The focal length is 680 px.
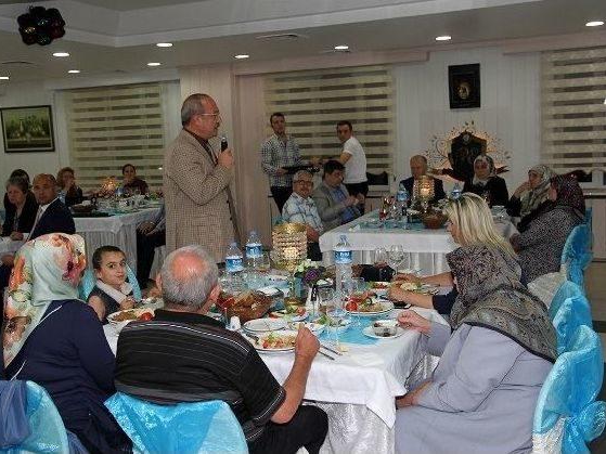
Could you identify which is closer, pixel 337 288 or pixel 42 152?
pixel 337 288

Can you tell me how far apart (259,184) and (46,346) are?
7031mm

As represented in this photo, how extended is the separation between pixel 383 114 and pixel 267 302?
5.85 m

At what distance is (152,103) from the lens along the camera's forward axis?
9618 mm

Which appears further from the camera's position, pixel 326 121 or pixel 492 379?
pixel 326 121

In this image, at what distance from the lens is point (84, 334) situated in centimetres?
218

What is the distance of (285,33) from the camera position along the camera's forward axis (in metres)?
6.29

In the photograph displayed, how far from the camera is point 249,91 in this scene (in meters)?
9.02

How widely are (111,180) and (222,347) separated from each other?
666 centimetres

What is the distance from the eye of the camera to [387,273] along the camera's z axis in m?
3.48

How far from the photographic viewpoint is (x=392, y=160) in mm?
8378

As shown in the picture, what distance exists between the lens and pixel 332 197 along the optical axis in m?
6.03

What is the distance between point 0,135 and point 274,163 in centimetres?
513

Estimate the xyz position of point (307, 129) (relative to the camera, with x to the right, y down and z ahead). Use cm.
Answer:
(6, -126, 877)

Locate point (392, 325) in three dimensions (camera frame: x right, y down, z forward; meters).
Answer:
(0.34, 0.37, 2.58)

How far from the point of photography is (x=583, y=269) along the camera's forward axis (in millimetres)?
4450

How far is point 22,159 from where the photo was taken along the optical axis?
1056cm

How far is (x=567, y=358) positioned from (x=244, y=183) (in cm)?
752

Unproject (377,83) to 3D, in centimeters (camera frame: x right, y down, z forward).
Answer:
(92, -176, 833)

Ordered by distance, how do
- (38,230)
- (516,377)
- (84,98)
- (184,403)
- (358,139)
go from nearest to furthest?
(184,403)
(516,377)
(38,230)
(358,139)
(84,98)

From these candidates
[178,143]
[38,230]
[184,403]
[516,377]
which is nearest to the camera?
[184,403]

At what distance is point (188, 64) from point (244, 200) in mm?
1926

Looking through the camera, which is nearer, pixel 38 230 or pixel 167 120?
pixel 38 230
